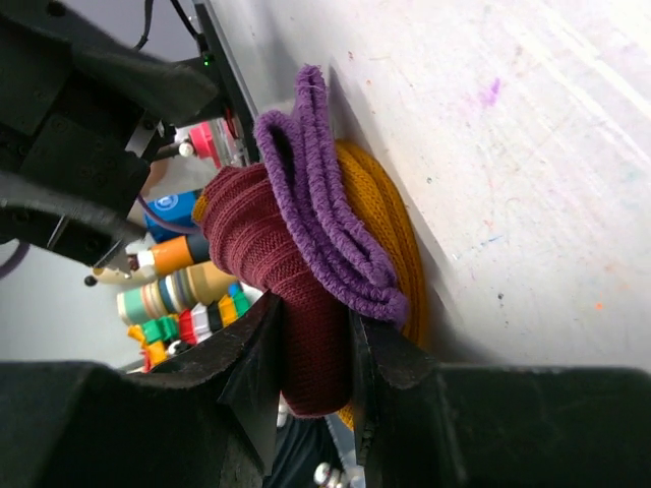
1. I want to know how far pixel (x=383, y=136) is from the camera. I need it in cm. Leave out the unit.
10.1
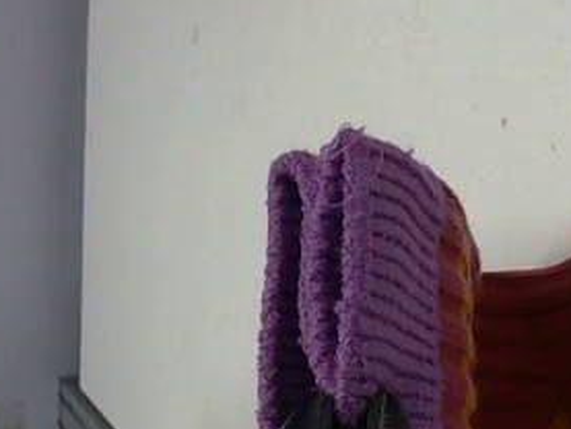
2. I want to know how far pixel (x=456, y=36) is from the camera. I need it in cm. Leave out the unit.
30.9
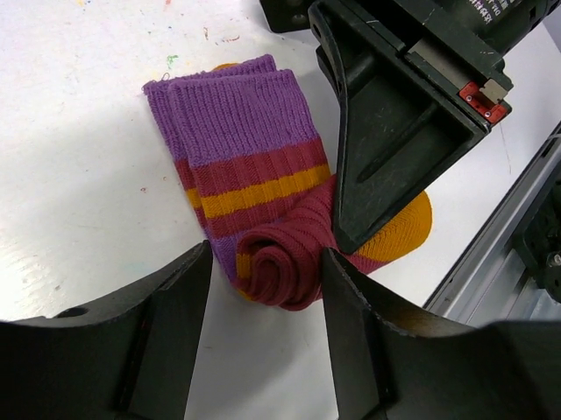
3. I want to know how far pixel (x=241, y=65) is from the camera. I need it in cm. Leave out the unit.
19.5
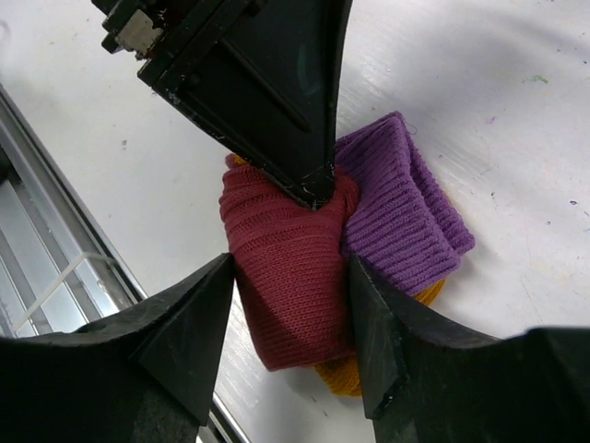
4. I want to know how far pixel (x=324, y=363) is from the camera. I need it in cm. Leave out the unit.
14.4
